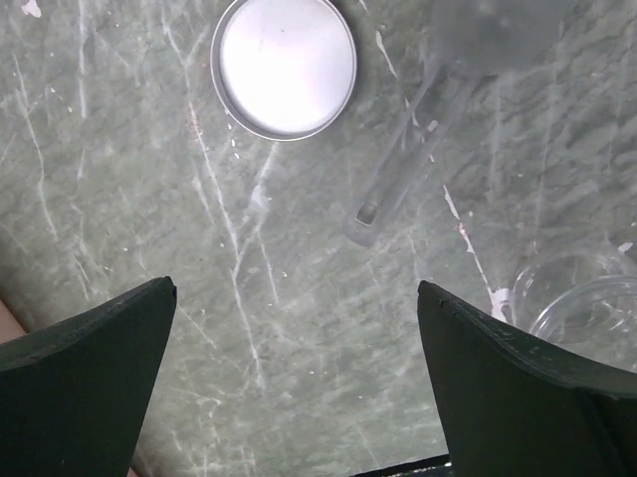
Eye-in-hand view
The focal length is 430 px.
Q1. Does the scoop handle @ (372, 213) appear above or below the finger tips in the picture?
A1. Above.

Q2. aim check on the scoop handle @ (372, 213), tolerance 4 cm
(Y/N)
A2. N.

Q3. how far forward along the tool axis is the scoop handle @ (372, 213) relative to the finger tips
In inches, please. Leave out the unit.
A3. 4.4

